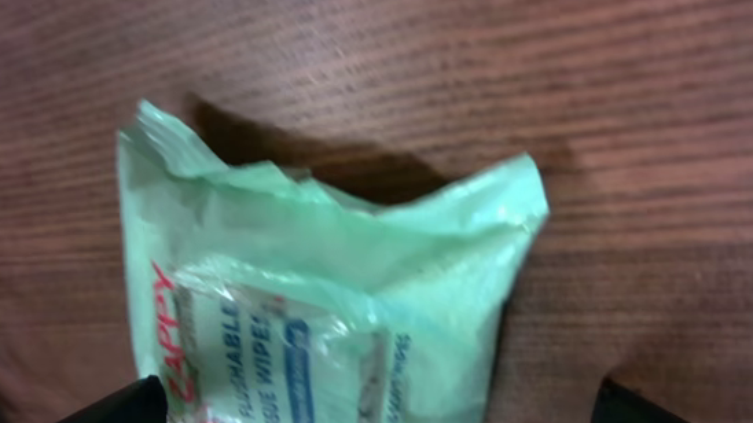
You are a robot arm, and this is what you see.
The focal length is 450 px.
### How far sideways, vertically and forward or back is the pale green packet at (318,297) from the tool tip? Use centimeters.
1.1 cm left; 2.9 cm up; 0.5 cm back.

